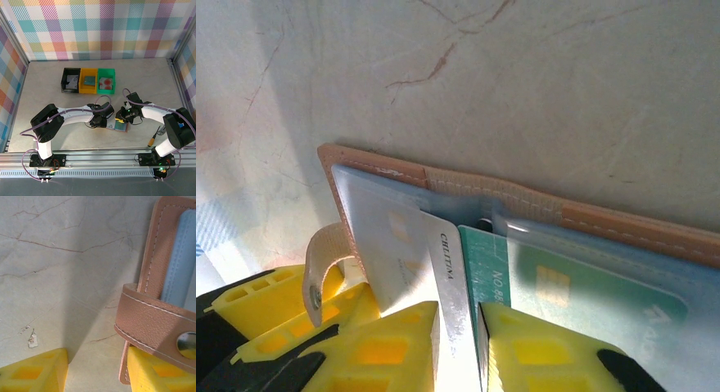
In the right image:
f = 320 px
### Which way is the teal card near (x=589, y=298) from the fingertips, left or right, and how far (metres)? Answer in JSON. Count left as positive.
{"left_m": -0.029}

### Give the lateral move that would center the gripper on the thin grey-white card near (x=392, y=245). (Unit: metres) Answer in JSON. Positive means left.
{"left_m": 0.024}

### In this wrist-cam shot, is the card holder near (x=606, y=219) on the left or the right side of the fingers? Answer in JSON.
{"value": "right"}

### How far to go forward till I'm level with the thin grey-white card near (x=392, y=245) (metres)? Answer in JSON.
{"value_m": 0.030}

